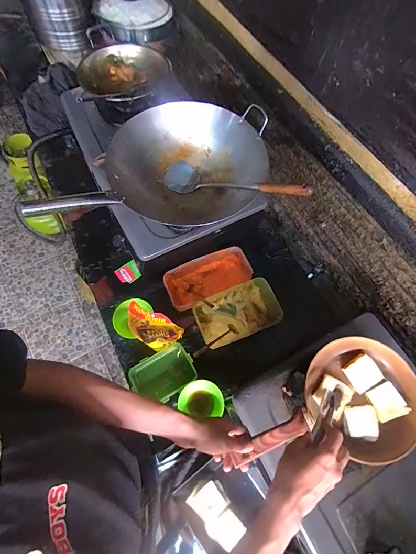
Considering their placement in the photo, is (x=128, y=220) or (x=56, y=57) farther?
(x=56, y=57)

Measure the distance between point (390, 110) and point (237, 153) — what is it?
14.12 inches

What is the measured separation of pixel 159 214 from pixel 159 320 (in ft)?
0.933

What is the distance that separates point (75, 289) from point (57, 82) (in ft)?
3.018

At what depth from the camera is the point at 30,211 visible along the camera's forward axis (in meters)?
0.564

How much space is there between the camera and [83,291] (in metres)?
1.520

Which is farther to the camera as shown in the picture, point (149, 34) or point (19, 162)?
point (19, 162)

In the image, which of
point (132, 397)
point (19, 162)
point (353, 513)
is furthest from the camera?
point (19, 162)

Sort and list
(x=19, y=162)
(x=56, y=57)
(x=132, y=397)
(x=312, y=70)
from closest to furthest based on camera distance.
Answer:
(x=132, y=397) < (x=312, y=70) < (x=56, y=57) < (x=19, y=162)

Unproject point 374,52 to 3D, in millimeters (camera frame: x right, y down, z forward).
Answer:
(309, -417, 541)

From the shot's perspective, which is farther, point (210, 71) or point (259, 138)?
point (210, 71)

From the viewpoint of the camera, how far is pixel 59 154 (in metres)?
1.084

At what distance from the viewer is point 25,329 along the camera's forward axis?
1451 millimetres

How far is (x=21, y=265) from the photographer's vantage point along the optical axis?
1.605 metres

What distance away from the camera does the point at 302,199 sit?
89.7 cm

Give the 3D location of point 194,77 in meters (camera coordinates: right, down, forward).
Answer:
(-0.051, -0.755, 1.107)

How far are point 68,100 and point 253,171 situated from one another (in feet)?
2.337

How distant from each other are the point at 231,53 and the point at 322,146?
0.447 meters

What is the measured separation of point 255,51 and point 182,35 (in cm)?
50.5

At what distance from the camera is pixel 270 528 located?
1.211ft

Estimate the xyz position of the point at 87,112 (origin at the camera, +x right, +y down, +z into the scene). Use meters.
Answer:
(-0.405, -0.555, 0.984)

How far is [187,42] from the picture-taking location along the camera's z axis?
3.786 ft

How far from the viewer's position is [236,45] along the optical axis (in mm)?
847
